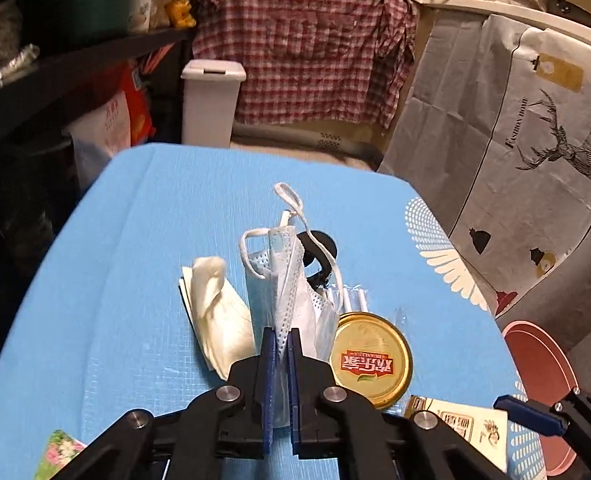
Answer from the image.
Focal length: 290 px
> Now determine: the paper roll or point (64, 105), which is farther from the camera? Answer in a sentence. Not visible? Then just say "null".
null
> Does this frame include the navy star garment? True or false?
false
